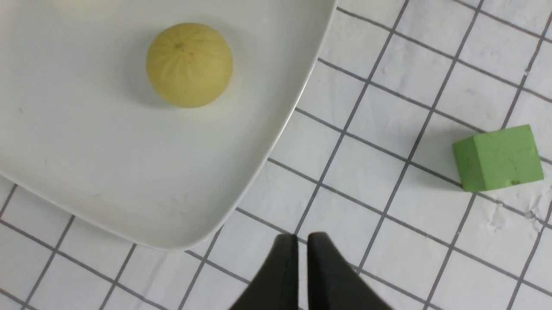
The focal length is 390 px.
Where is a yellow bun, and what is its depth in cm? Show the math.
Location: (190, 63)
Edge pixels: (146, 65), (232, 65)
Span in pixels = 232 − 146 = 86 px
Physical span ≈ 5.2 cm
Distance from the camera = focal length × physical span / span in pixels = 390 × 5.2 / 86 = 23.6 cm
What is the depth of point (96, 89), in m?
0.275
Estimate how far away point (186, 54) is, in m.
0.235
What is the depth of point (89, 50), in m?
0.278
